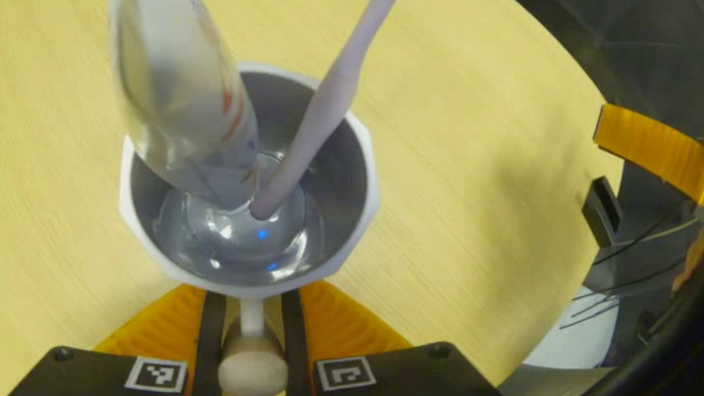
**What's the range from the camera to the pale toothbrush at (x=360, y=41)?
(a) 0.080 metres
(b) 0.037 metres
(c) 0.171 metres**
(a)

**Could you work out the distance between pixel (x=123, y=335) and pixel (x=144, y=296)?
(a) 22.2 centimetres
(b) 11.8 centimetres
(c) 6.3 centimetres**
(b)

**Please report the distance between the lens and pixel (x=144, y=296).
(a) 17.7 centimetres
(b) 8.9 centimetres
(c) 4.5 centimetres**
(a)

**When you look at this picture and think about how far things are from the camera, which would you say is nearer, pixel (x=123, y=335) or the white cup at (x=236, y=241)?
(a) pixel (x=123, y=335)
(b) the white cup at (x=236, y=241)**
(a)

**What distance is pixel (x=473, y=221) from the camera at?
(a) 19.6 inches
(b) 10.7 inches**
(b)

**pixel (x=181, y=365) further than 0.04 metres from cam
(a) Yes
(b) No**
(a)

